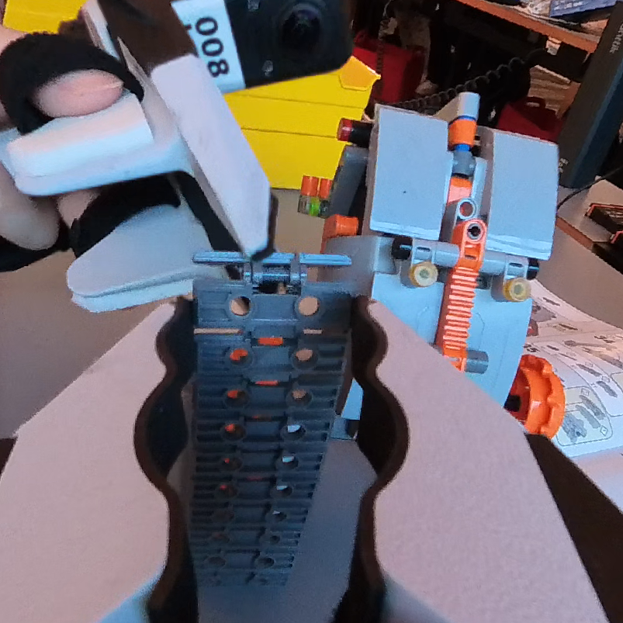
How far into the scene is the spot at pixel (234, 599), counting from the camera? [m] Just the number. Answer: 0.215
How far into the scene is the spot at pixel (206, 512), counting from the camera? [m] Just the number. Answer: 0.178
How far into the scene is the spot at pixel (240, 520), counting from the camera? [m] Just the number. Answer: 0.181
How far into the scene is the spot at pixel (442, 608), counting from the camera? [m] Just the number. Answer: 0.067
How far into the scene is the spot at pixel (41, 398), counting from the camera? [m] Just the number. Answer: 0.279
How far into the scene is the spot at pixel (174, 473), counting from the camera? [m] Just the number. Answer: 0.246
